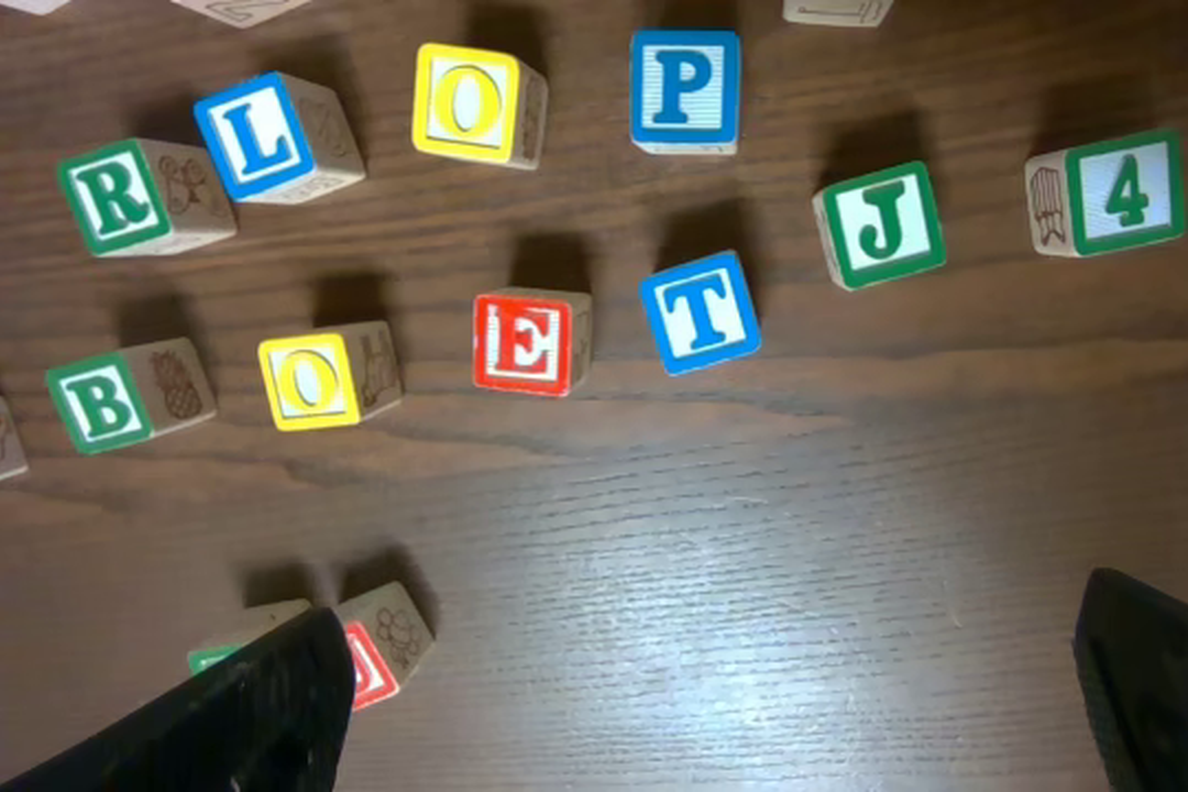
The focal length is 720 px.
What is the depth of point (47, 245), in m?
0.254
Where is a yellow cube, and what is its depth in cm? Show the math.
Position in the image: (331, 372)
Edges: (322, 331), (341, 426)
Apparent span = √((341 - 322)² + (426 - 331)²) = 97 px
Physical span ≈ 3.1 cm
Depth = focal length × physical span / apparent span = 720 × 3.1 / 97 = 23.0 cm
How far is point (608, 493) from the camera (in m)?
0.258
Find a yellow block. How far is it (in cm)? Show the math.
Position in the image: (467, 78)
Edges: (459, 157), (472, 49)
Apparent span = √((472 - 459)² + (157 - 49)²) = 109 px
Physical span ≈ 3.0 cm
Depth = focal length × physical span / apparent span = 720 × 3.0 / 109 = 19.8 cm
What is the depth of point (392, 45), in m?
0.230
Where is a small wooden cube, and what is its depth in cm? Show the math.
Position in the image: (130, 394)
Edges: (119, 352), (146, 440)
Apparent span = √((146 - 119)² + (440 - 352)²) = 92 px
Physical span ≈ 3.0 cm
Depth = focal length × physical span / apparent span = 720 × 3.0 / 92 = 23.5 cm
